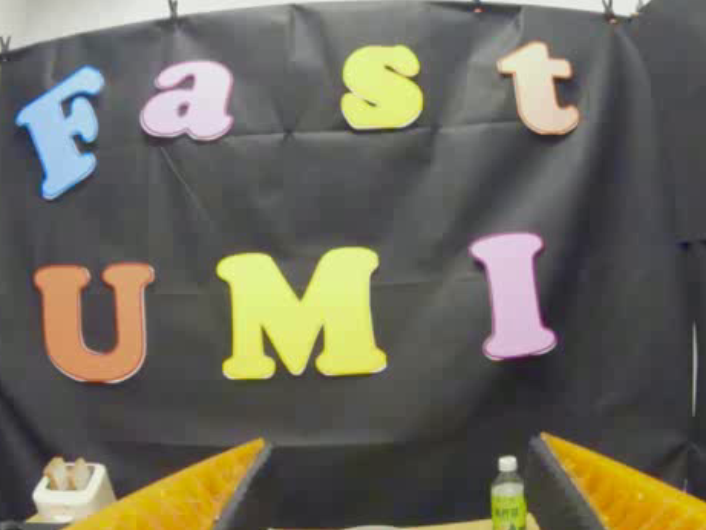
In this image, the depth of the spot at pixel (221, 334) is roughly 102 centimetres.
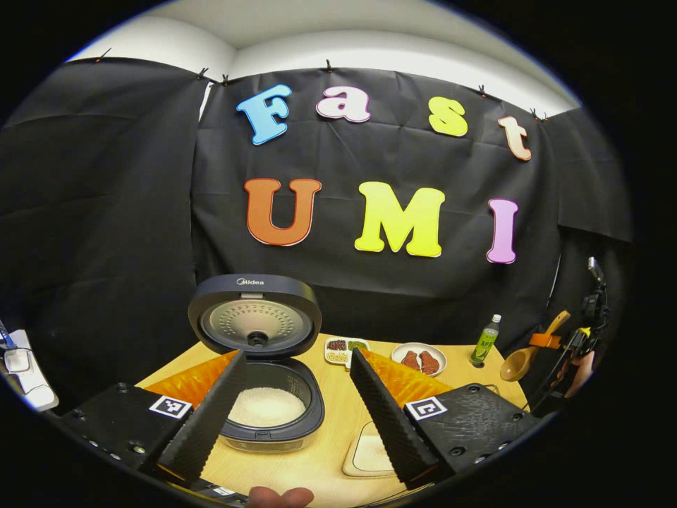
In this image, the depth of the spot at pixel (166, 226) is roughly 73 centimetres.
